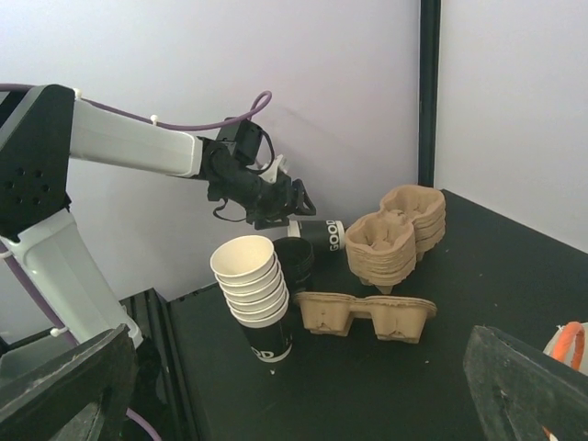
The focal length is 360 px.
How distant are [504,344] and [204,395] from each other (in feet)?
1.781

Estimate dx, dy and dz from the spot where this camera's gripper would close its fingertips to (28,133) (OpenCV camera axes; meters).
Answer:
(-0.218, -0.106, 0.197)

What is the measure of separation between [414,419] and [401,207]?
1.252 feet

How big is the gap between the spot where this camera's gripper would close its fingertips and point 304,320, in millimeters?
476

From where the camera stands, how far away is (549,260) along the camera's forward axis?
644mm

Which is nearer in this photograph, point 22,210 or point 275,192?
point 22,210

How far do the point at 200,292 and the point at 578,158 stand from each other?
73.2cm

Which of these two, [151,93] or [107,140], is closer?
[107,140]

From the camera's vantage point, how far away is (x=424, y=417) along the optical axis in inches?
17.84

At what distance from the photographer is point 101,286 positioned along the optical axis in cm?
39.0

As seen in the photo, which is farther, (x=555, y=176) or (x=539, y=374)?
(x=555, y=176)

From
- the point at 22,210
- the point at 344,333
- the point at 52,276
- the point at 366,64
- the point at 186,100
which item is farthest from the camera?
the point at 366,64

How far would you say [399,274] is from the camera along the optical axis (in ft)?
1.962

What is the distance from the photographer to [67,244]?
348 mm

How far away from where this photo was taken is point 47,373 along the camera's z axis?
0.067 meters

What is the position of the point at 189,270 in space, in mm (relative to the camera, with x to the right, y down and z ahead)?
(-221, 107, 791)

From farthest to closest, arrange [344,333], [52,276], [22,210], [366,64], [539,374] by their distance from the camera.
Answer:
[366,64], [344,333], [52,276], [22,210], [539,374]

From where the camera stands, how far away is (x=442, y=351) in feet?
1.734

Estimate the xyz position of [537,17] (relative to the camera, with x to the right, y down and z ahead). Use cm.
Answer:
(40.7, -33.6, 58.6)

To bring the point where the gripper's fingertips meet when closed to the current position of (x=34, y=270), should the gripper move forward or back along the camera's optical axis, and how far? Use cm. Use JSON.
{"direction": "forward", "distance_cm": 23.3}

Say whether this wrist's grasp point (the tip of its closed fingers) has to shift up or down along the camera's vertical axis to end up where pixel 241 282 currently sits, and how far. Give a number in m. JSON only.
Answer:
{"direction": "down", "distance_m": 0.046}

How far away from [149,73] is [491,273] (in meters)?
0.690

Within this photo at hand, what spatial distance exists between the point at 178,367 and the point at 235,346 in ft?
0.320

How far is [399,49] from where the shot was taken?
2.561ft

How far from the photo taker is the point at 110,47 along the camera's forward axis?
22.02 inches

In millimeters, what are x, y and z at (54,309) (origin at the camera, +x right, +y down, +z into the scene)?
(-239, 89, 360)

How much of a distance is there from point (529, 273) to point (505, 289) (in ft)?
0.215
